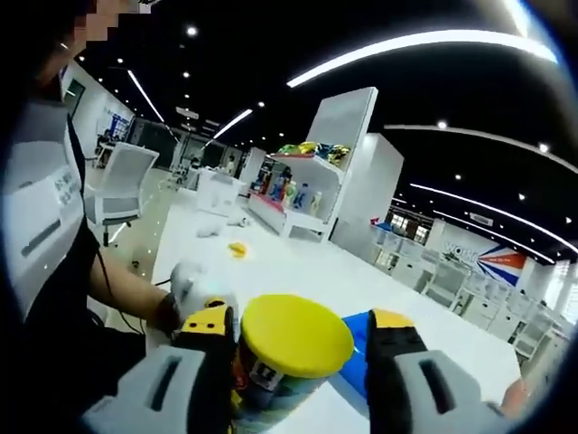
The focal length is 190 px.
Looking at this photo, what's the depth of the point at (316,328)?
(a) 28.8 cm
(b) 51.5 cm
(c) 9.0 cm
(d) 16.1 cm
c
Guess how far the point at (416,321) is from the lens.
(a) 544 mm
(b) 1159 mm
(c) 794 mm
a
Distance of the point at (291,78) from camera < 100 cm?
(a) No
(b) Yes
a
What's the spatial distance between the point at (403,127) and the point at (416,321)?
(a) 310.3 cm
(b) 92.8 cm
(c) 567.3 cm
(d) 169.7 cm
a
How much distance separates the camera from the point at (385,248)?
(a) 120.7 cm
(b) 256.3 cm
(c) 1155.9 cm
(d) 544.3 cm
b
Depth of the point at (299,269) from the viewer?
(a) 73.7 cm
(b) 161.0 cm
a
